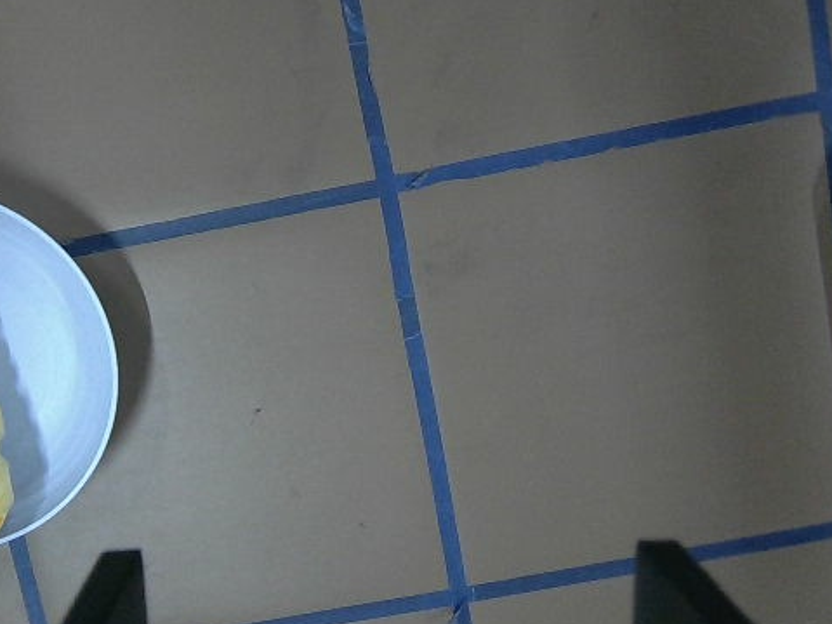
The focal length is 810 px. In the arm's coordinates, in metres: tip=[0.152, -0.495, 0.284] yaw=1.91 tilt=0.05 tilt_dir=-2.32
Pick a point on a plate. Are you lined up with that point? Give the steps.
Plate: at (40, 332)
Going straight down, the gripper lands at: (361, 343)
Error right in the picture ≈ -0.179 m
Error up in the picture ≈ 0.010 m
Picture right, in the arm's axes = (cos(yaw), sin(yaw)) = (cos(1.91), sin(1.91)) = (-0.333, 0.943)
Picture up, in the arm's axes = (-sin(yaw), cos(yaw)) = (-0.943, -0.333)
Move = error right × picture right + error up × picture up = -0.179 × (-0.333, 0.943) + 0.010 × (-0.943, -0.333) = (0.050, -0.172) m
Goal = tip + move = (0.152, -0.495) + (0.050, -0.172) = (0.202, -0.667) m
Length of the move = √(0.050² + (-0.172)²) = 0.179 m
Lined up (within 0.02 m)? 0.179 ≥ 0.02, so no
